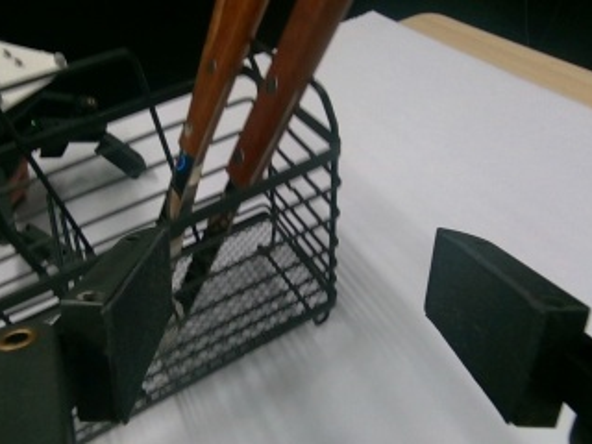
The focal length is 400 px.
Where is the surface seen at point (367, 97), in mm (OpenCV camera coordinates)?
(66, -118, 386)

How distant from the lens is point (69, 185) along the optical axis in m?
0.319

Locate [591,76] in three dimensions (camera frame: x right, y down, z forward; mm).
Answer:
(285, -141, 416)

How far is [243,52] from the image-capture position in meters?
0.155

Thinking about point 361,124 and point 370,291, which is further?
point 361,124

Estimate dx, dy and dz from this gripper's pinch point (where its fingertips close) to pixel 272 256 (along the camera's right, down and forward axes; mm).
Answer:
(-14, 14, 148)

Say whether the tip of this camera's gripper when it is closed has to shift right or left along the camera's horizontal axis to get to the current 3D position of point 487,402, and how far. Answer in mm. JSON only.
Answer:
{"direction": "right", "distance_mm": 93}

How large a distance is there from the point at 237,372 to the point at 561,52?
1.540 meters

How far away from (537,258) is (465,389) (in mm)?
101

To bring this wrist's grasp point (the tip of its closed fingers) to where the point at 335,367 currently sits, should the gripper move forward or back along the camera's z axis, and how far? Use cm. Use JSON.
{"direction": "forward", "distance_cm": 10.3}

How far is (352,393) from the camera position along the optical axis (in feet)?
0.678

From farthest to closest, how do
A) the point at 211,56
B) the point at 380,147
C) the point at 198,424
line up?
the point at 380,147
the point at 198,424
the point at 211,56

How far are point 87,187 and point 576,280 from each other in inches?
13.73

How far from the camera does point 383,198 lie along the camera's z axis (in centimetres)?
29.6

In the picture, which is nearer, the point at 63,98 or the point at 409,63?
the point at 63,98

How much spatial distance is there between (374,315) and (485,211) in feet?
0.373

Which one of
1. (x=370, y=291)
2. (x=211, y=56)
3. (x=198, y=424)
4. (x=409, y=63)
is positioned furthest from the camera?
(x=409, y=63)

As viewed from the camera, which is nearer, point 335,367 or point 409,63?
point 335,367

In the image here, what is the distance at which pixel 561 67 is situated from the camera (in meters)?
0.432

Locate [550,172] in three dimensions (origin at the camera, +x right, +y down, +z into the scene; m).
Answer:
(0.182, -0.035, 0.305)

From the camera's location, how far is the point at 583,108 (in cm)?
35.7

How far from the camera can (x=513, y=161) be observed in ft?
1.035

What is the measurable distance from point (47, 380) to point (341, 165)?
287mm

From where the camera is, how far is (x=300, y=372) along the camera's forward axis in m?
0.214

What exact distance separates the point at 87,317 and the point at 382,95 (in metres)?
0.368

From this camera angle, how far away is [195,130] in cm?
16.5

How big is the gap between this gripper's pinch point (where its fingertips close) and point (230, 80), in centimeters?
8.3
